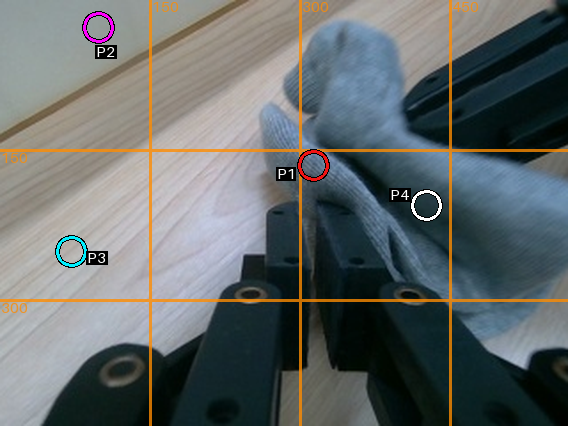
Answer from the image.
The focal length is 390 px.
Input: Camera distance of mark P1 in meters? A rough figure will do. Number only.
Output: 0.09
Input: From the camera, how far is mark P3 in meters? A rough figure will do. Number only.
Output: 0.12
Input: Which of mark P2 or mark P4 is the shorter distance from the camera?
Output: mark P4
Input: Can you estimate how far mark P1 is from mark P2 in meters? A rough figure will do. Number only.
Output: 0.11
